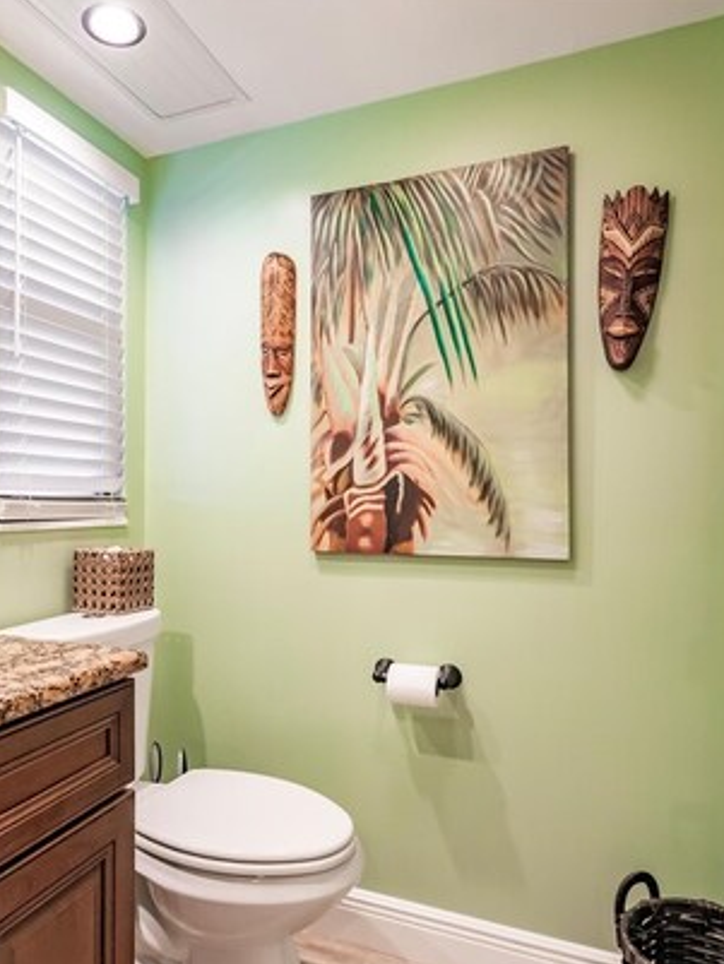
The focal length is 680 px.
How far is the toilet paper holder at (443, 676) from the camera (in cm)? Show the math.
Edge pixels: (372, 671), (463, 680)
True size ≈ 23.2 cm
Size in pixels = √((463 - 372)² + (680 - 671)²) = 91 px
Depth = focal length × true size / size in pixels = 680 × 23.2 / 91 = 173.4 cm
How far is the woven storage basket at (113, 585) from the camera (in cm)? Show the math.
Edge pixels: (70, 579), (155, 579)
True size ≈ 22.7 cm
Size in pixels = 155 - 70 = 85 px
Depth = focal length × true size / size in pixels = 680 × 22.7 / 85 = 181.6 cm
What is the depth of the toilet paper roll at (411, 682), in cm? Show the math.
Edge pixels: (384, 684), (437, 684)
True size ≈ 13.5 cm
Size in pixels = 437 - 384 = 53 px
Depth = focal length × true size / size in pixels = 680 × 13.5 / 53 = 173.2 cm
